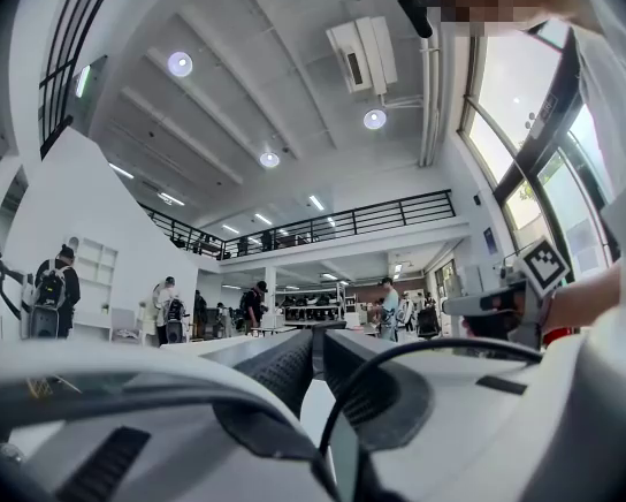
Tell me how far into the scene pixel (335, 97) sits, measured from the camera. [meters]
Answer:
3.65m
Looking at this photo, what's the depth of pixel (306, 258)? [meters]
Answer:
4.68m
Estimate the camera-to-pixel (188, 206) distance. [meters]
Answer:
7.39m
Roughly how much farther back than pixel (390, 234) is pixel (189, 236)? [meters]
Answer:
1.30m
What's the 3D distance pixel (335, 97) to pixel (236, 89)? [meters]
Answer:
2.67m
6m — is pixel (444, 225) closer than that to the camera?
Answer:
yes
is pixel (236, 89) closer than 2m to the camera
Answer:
no
